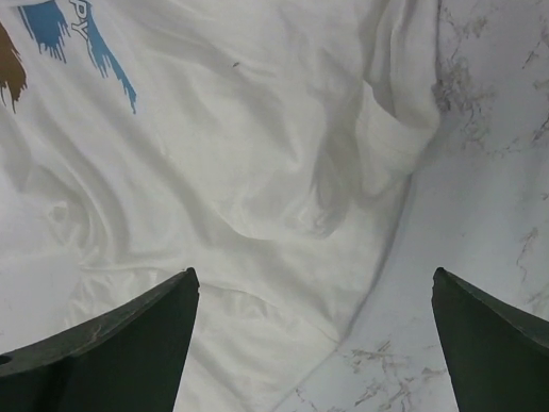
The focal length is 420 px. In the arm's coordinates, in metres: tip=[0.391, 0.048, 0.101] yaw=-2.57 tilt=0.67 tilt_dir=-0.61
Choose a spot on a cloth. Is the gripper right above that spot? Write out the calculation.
Cloth: at (230, 122)
Where the gripper would land: (357, 228)
Gap right in the image ≈ -0.072 m
Gap up in the image ≈ 0.055 m
Image right, in the arm's axes = (cos(yaw), sin(yaw)) = (cos(-2.57), sin(-2.57)) = (-0.841, -0.541)
Image up, in the arm's axes = (-sin(yaw), cos(yaw)) = (0.541, -0.841)
Move = gap right × image right + gap up × image up = -0.072 × (-0.841, -0.541) + 0.055 × (0.541, -0.841) = (0.090, -0.007) m
Target = tip + move = (0.391, 0.048) + (0.090, -0.007) = (0.481, 0.041) m
Length of the move = √(0.090² + (-0.007)²) = 0.090 m
Lined up (within 0.02 m)? 0.090 ≥ 0.02, so no
